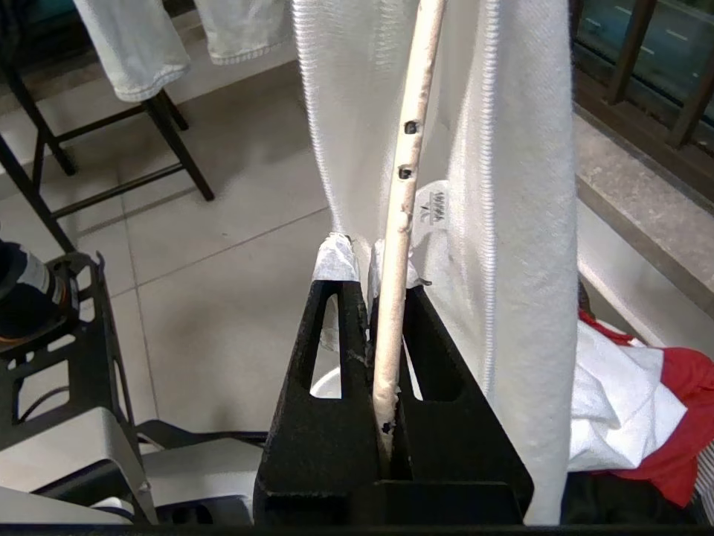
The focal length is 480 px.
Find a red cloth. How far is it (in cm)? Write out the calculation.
Position in the image: (692, 374)
Edges: (653, 483), (707, 357)
Span in the image = √((707 - 653)² + (483 - 357)²) = 137 px
True span ≈ 13.3 cm
Depth = focal length · true span / span in the image = 480 · 13.3 / 137 = 46.6 cm
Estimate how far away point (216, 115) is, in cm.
159.7
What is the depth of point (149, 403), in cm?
103.7
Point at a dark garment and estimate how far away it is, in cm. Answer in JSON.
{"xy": [605, 499], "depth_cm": 46.0}
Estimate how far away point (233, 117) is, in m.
1.562
